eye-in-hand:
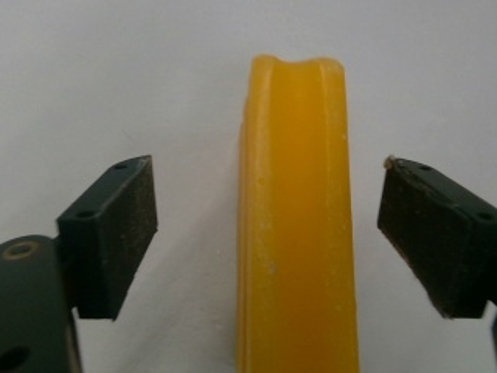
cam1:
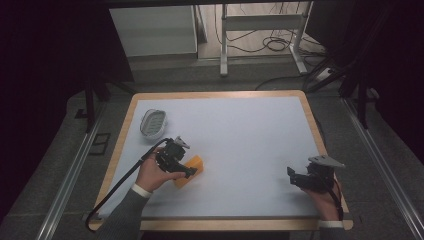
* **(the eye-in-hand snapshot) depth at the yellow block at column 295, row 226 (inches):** 3.6
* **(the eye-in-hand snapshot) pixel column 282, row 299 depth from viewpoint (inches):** 3.4
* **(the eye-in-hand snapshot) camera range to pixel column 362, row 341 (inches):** 6.0
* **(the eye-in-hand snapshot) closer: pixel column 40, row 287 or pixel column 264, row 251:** pixel column 40, row 287
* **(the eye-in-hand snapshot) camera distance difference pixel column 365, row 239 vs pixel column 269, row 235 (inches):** 2.8
